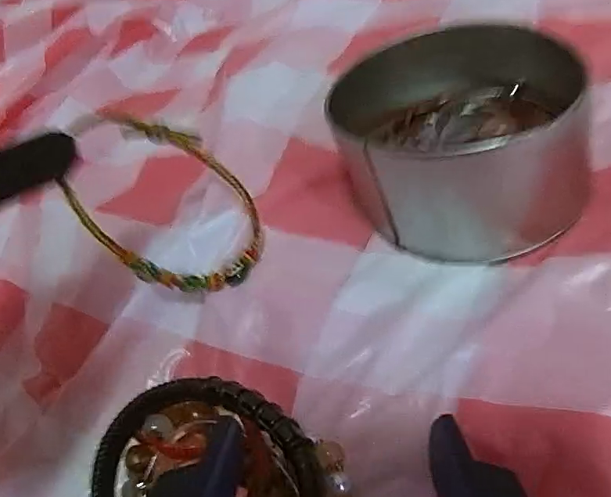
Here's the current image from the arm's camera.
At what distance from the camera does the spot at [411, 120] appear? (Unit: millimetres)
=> 209 mm
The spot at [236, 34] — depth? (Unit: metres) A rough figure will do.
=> 0.40 m
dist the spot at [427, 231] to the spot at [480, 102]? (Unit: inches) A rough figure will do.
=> 3 in
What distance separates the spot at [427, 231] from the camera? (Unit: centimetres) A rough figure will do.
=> 16 cm
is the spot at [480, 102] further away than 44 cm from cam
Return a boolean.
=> false
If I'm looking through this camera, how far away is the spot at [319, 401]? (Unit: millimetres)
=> 144 mm
